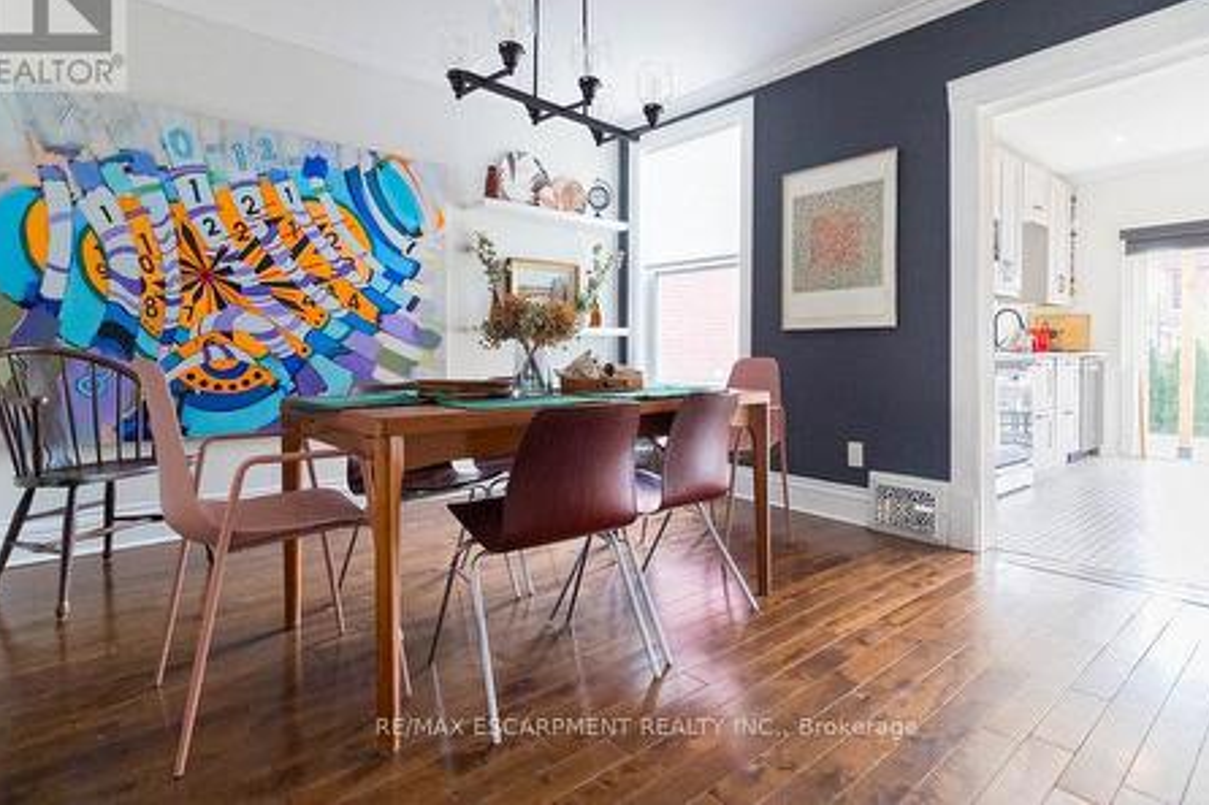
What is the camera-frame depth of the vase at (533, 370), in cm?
230.9
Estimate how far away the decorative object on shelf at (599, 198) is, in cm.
485.2
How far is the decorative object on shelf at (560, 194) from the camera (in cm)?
459.0
